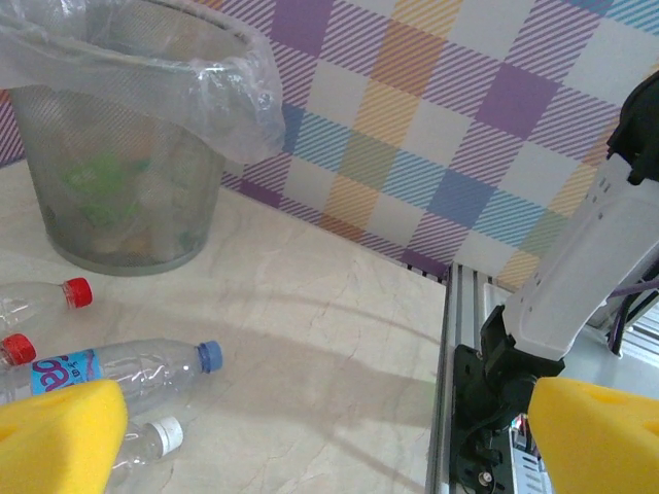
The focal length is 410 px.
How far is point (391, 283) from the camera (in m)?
0.660
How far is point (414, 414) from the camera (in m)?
0.480
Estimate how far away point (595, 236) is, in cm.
32.7
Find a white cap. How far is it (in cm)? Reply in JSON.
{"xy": [168, 427], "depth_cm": 35.6}
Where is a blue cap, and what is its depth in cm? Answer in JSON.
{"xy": [209, 350], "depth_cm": 41.7}
